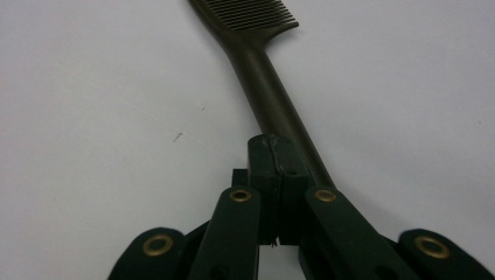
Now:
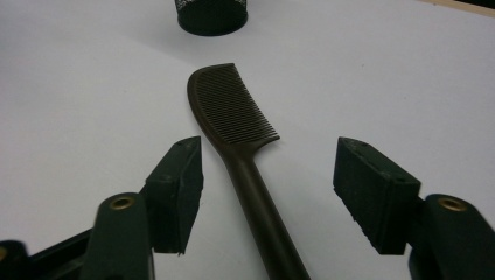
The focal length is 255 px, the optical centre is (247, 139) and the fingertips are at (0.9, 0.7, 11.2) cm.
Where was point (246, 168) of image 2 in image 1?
[256, 60]
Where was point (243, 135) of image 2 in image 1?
[251, 21]
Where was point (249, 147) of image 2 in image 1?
[259, 35]
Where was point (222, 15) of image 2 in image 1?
out of view
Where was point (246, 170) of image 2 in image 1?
[256, 63]
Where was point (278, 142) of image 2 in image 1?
[296, 31]
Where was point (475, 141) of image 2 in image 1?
out of view
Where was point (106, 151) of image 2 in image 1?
[74, 51]
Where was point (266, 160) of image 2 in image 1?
[282, 52]
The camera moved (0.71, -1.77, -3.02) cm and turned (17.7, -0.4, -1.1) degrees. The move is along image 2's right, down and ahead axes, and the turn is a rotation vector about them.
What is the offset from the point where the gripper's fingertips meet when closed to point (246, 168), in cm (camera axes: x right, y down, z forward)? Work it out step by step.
Same point in image 1: (256, 60)
Lens distortion: small
Without the rotation = (256, 60) rotated by (-17.7, 0.4, 1.1) degrees = (258, 141)
Disparity in y = 141 − 168 = -27 px
Pixels from centre = 141 − 139 = 2 px
Depth = (focal length × move down − pixels from centre × move ahead) ÷ disparity = (255 × (-1.77) − 2 × (-3.02)) ÷ (-27) = (-451.35 − (-6.04)) ÷ (-27) = -445.31 ÷ (-27) = 16.5 cm
Right of the camera = (x − centre x) × depth ÷ focal length = (246 − 247) × 16.5 ÷ 255 = -0.1 cm
Down from the camera = (y − centre y) × depth ÷ focal length = (168 − 139) × 16.5 ÷ 255 = 1.9 cm
Offset = (right, down, depth) − fingertips = (-0.1, 1.9, 16.5) − (0.9, 0.7, 11.2) = (-1.0, 1.2, 5.3) cm
Is that point where the fingertips would close? no
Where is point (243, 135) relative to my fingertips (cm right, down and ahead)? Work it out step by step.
Same point in image 1: (251, 21)
Lens distortion: small
Without the rotation = (251, 21) rotated by (-17.7, 0.4, 1.1) degrees = (254, 107)
Disparity in y = 107 − 135 = -28 px
Pixels from centre = 107 − 139 = -32 px
Depth = (focal length × move down − pixels from centre × move ahead) ÷ disparity = (255 × (-1.77) − (-32) × (-3.02)) ÷ (-28) = (-451.35 − 96.64) ÷ (-28) = -547.99 ÷ (-28) = 19.6 cm
Right of the camera = (x − centre x) × depth ÷ focal length = (243 − 247) × 19.6 ÷ 255 = -0.3 cm
Down from the camera = (y − centre y) × depth ÷ focal length = (135 − 139) × 19.6 ÷ 255 = -0.3 cm
Offset = (right, down, depth) − fingertips = (-0.3, -0.3, 19.6) − (0.9, 0.7, 11.2) = (-1.2, -1.0, 8.4) cm
Is that point where the fingertips would close? no
